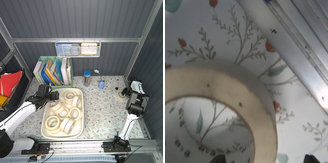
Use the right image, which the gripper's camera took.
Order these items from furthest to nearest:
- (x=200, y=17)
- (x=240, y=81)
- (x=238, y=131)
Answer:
1. (x=238, y=131)
2. (x=200, y=17)
3. (x=240, y=81)

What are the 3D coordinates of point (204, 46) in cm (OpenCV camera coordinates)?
(-3.5, -2.8, 11.8)

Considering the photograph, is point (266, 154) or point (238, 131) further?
point (238, 131)

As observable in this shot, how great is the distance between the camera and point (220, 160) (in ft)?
0.292

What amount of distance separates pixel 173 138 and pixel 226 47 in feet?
0.305

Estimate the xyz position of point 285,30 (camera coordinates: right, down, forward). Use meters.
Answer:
(0.039, -0.048, 0.123)

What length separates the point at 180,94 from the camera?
0.306 feet

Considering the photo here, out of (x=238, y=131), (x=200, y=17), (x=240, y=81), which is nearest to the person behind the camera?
(x=240, y=81)

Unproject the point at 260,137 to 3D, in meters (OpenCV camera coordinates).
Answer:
(0.011, 0.039, 0.091)

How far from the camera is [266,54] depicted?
111 mm

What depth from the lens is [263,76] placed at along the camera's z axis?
0.116 meters

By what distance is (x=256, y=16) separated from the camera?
0.118 m

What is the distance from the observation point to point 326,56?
0.128 meters

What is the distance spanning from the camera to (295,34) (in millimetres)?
127

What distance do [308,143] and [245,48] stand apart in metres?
0.113

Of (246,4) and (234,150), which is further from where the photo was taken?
(234,150)

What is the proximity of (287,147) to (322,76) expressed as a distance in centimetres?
8.3

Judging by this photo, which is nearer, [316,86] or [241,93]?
[241,93]

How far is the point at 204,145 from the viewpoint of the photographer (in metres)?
0.144

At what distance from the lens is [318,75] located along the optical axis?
12.7 centimetres

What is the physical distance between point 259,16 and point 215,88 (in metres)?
0.076

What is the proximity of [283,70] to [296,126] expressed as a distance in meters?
0.057

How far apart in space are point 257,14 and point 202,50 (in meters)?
0.058
